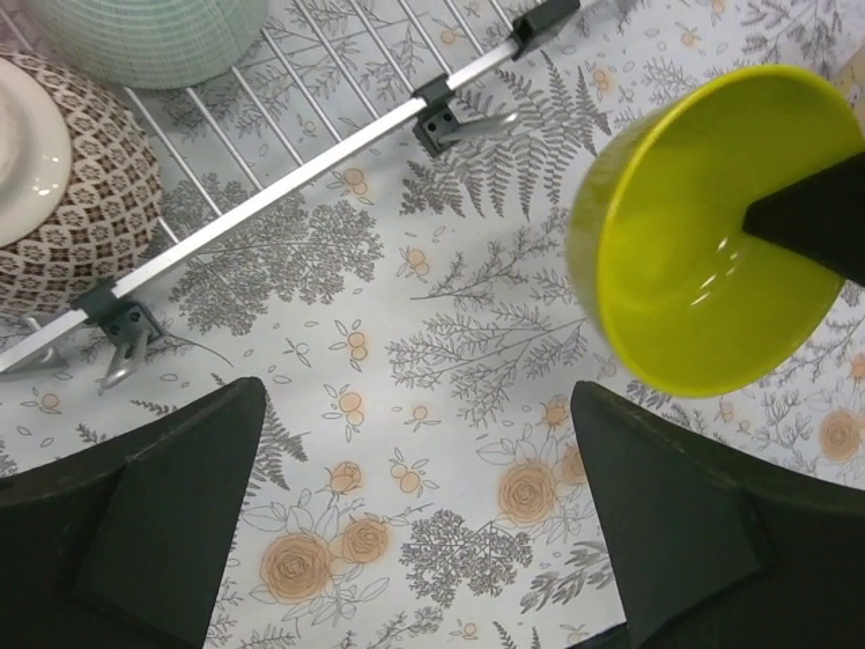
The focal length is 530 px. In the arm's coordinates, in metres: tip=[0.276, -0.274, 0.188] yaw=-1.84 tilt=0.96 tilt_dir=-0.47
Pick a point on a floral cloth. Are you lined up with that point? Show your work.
Floral cloth: pixel (400, 307)
Going straight down, the gripper lands at: (340, 375)
Gap right in the image ≈ 0.034 m
Gap up in the image ≈ 0.041 m
Image right, in the arm's axes = (cos(yaw), sin(yaw)) = (cos(-1.84), sin(-1.84)) = (-0.266, -0.964)
Image up, in the arm's axes = (-sin(yaw), cos(yaw)) = (0.964, -0.266)
Move = gap right · image right + gap up · image up = 0.034 · (-0.266, -0.964) + 0.041 · (0.964, -0.266) = (0.030, -0.044) m
Target = tip + move = (0.276, -0.274) + (0.030, -0.044) = (0.306, -0.318) m
Length of the move = √(0.030² + (-0.044)²) = 0.053 m
Lined up (within 0.02 m)? 0.053 ≥ 0.02, so no
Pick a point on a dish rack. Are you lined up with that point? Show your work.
Dish rack: pixel (110, 307)
Going straight down, the gripper lands at: (340, 375)
Gap right in the image ≈ -0.105 m
Gap up in the image ≈ 0.030 m
Image right, in the arm's axes = (cos(yaw), sin(yaw)) = (cos(-1.84), sin(-1.84)) = (-0.266, -0.964)
Image up, in the arm's axes = (-sin(yaw), cos(yaw)) = (0.964, -0.266)
Move = gap right · image right + gap up · image up = -0.105 · (-0.266, -0.964) + 0.030 · (0.964, -0.266) = (0.057, 0.093) m
Target = tip + move = (0.276, -0.274) + (0.057, 0.093) = (0.333, -0.181) m
Length of the move = √(0.057² + 0.093²) = 0.109 m
Lined up (within 0.02 m)? 0.109 ≥ 0.02, so no
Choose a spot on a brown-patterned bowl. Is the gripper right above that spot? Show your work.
Brown-patterned bowl: pixel (79, 169)
Going straight down, the gripper lands at: (340, 375)
Gap right in the image ≈ -0.111 m
Gap up in the image ≈ 0.079 m
Image right, in the arm's axes = (cos(yaw), sin(yaw)) = (cos(-1.84), sin(-1.84)) = (-0.266, -0.964)
Image up, in the arm's axes = (-sin(yaw), cos(yaw)) = (0.964, -0.266)
Move = gap right · image right + gap up · image up = -0.111 · (-0.266, -0.964) + 0.079 · (0.964, -0.266) = (0.106, 0.086) m
Target = tip + move = (0.276, -0.274) + (0.106, 0.086) = (0.382, -0.188) m
Length of the move = √(0.106² + 0.086²) = 0.136 m
Lined up (within 0.02 m)? 0.136 ≥ 0.02, so no
